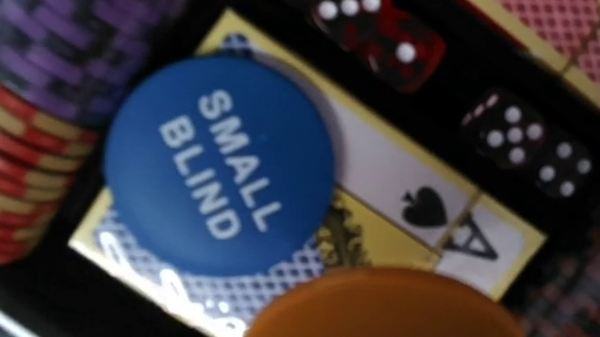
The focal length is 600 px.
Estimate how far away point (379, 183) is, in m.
0.131
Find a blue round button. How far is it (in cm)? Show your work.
Position in the image: (220, 152)
Opposite edges: (105, 166), (334, 166)
Span in pixels = 334 - 105 = 229 px
Actual span ≈ 4.8 cm
Distance = focal length * actual span / span in pixels = 600 * 4.8 / 229 = 12.6 cm
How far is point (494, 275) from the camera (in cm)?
13.7
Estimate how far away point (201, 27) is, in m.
0.127
